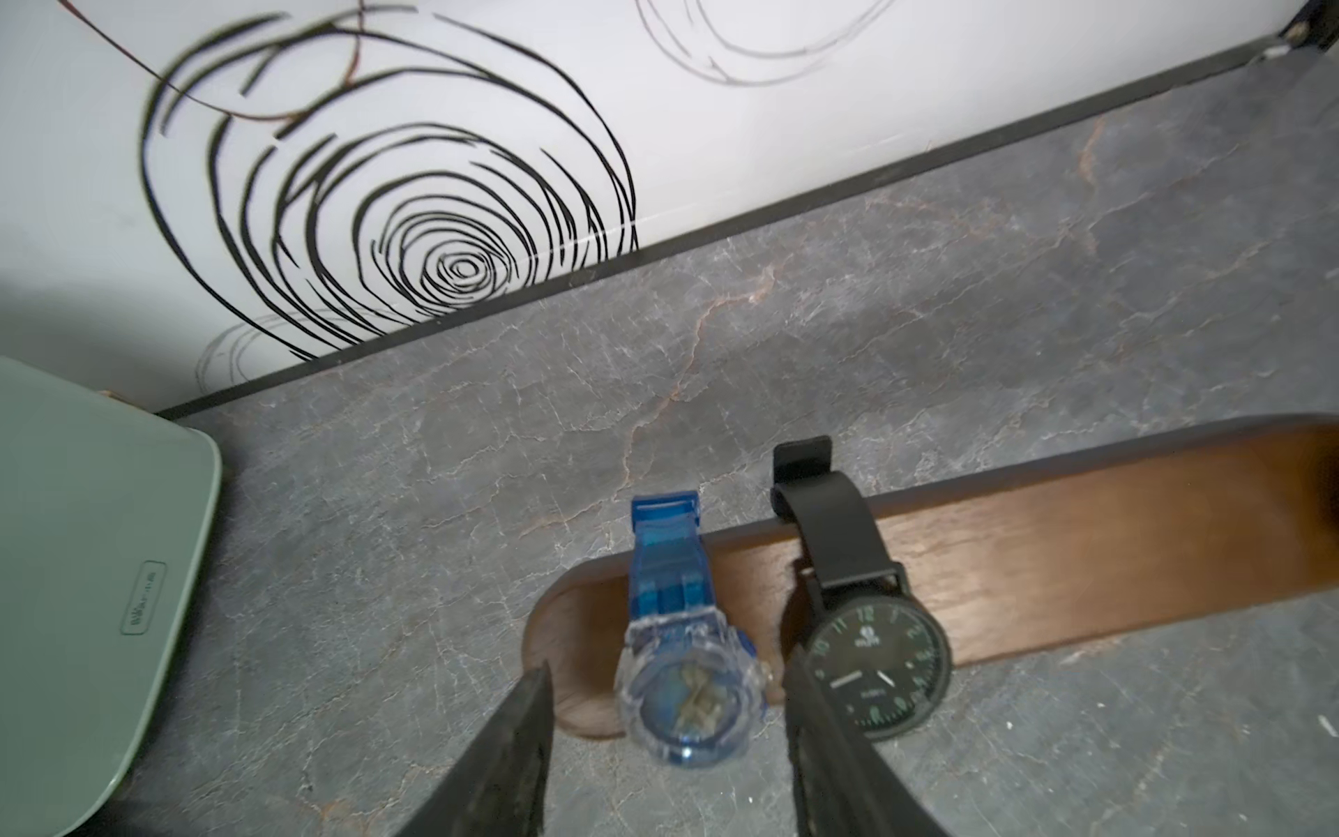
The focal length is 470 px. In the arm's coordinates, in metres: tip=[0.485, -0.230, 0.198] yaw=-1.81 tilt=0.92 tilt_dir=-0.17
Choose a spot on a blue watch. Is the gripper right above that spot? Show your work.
Blue watch: at (687, 695)
Where the gripper would land: (674, 684)
Offset right in the picture ≈ 0.003 m
Offset up in the picture ≈ -0.002 m
Picture right, in the arm's axes = (cos(yaw), sin(yaw)) = (cos(-1.81), sin(-1.81)) = (-0.237, -0.972)
Picture up, in the arm's axes = (-sin(yaw), cos(yaw)) = (0.972, -0.237)
Move = offset right * picture right + offset up * picture up = 0.003 * (-0.237, -0.972) + (-0.002) * (0.972, -0.237) = (-0.003, -0.002) m
Target = tip + move = (0.485, -0.230) + (-0.003, -0.002) = (0.482, -0.232) m
Length of the move = sqrt((-0.003)^2 + (-0.002)^2) = 0.004 m
Lined up (within 0.02 m)? 0.004 < 0.02, so yes
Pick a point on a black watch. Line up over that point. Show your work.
Black watch: at (877, 675)
Where the gripper would land: (674, 684)
Offset right in the picture ≈ 0.052 m
Offset up in the picture ≈ 0.001 m
Picture right, in the arm's axes = (cos(yaw), sin(yaw)) = (cos(-1.81), sin(-1.81)) = (-0.237, -0.972)
Picture up, in the arm's axes = (-sin(yaw), cos(yaw)) = (0.972, -0.237)
Move = offset right * picture right + offset up * picture up = 0.052 * (-0.237, -0.972) + 0.001 * (0.972, -0.237) = (-0.011, -0.051) m
Target = tip + move = (0.485, -0.230) + (-0.011, -0.051) = (0.474, -0.281) m
Length of the move = sqrt((-0.011)^2 + (-0.051)^2) = 0.052 m
Lined up before the move (within 0.02 m)? 0.052 >= 0.02, so no
